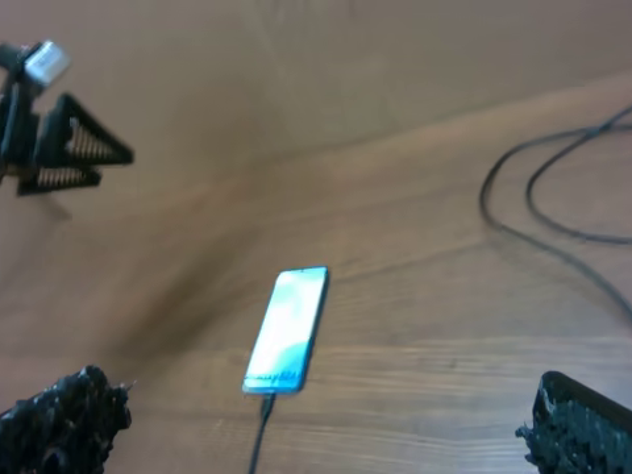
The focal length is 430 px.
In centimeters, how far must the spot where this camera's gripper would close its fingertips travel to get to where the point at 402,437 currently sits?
31.8

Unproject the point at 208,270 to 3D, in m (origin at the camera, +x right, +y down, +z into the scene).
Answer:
(-0.167, 0.052, 0.671)

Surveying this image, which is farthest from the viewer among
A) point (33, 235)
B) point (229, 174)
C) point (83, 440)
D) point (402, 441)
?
point (33, 235)

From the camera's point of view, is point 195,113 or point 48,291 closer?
point 195,113

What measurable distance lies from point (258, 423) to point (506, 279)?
0.295m

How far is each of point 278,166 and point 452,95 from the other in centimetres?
32.6

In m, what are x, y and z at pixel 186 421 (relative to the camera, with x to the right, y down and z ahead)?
(-0.149, 0.214, 0.497)

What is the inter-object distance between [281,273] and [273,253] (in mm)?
47

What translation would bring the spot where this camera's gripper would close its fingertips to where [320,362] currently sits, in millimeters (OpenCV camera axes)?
(3, 101, 367)

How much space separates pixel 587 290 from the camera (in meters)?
0.376

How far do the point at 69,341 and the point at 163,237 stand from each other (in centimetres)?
23.4

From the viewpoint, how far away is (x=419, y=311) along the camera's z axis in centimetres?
44.7

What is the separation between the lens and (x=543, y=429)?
0.090m

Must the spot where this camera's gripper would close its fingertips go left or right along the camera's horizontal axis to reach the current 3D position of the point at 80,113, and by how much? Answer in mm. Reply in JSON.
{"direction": "left", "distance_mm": 210}

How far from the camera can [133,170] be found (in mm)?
879

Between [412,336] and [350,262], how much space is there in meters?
0.140

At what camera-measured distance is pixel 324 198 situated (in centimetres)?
65.7

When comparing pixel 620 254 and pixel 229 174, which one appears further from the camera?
pixel 229 174

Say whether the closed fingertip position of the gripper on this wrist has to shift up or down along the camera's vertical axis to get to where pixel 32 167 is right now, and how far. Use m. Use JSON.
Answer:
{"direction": "up", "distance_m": 0.094}

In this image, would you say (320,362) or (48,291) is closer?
(320,362)

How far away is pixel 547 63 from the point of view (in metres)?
0.551

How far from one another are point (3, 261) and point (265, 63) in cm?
77.9

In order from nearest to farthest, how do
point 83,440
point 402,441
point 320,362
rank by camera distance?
point 83,440 → point 402,441 → point 320,362

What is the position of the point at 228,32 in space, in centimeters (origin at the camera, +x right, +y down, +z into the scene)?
(-12.6, -29.5, 61.5)

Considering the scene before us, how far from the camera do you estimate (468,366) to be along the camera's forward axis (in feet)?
1.257

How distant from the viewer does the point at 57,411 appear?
7.4 cm

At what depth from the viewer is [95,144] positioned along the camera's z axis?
40.1 cm
